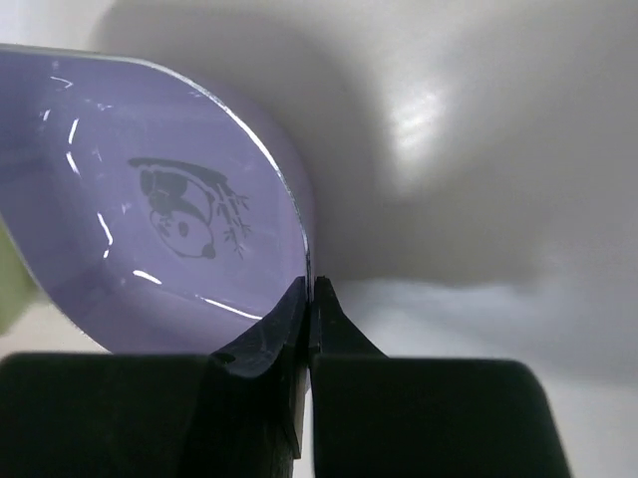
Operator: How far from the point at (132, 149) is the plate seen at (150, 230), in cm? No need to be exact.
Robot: 4 cm.
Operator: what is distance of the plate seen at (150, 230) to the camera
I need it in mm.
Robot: 186 mm.
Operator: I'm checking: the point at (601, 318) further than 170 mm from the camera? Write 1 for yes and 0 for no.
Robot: 0
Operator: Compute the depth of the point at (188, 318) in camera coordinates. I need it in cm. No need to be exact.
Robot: 19 cm.
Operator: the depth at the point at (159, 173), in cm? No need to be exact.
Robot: 16 cm.
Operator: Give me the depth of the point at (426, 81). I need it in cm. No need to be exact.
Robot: 10 cm.
